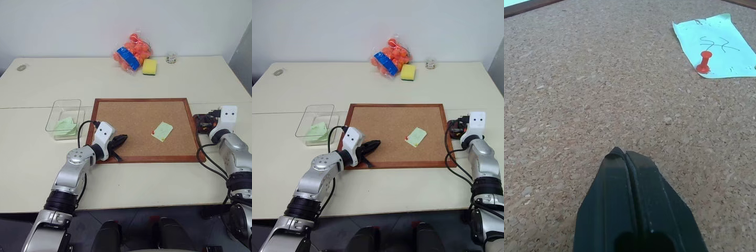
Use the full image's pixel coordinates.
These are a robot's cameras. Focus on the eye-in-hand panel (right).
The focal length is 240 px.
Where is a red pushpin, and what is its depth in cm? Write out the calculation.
Location: (704, 60)
Endpoints: (702, 73), (706, 50)
Apparent size = √((706 − 702)² + (73 − 50)²) = 23 px
Real size ≈ 1.4 cm
Distance from the camera = focal length × real size / apparent size = 240 × 1.4 / 23 = 14.6 cm
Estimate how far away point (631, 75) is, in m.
0.15
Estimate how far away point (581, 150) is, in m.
0.11
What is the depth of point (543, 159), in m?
0.11
